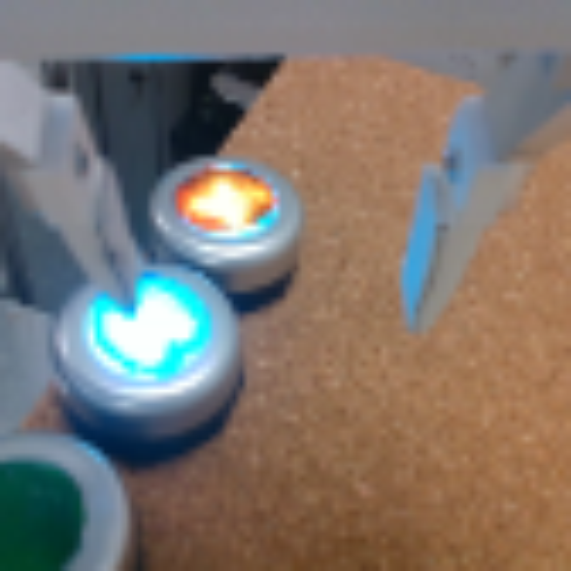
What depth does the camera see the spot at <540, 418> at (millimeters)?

That's 302 millimeters.

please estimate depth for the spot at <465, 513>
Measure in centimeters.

27.1 centimeters or so.

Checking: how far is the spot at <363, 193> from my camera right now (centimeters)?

38.2 centimeters or so.

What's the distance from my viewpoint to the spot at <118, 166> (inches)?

Somewhere near 61.5 inches.

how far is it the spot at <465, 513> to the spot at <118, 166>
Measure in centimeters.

About 141.0 centimeters.

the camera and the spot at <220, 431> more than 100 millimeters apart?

yep

